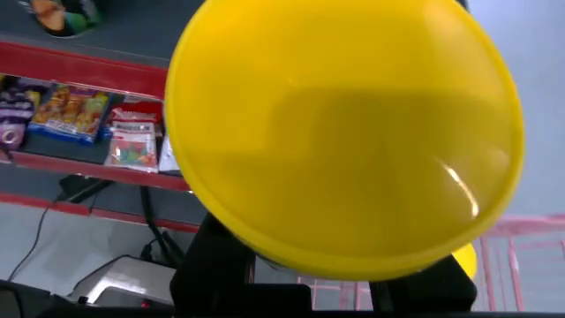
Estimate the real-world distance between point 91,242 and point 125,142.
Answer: 59.6 centimeters
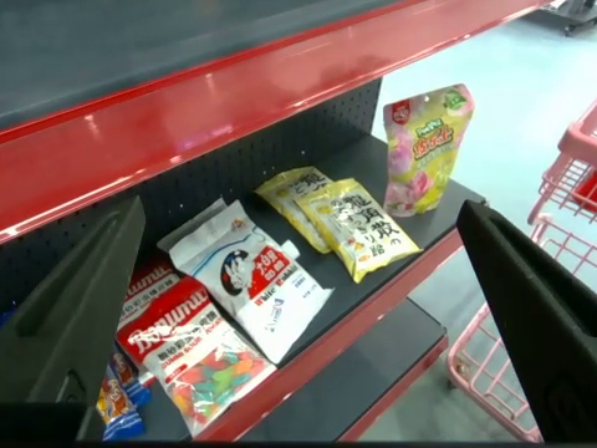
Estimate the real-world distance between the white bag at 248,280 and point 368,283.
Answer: 18.2 centimeters
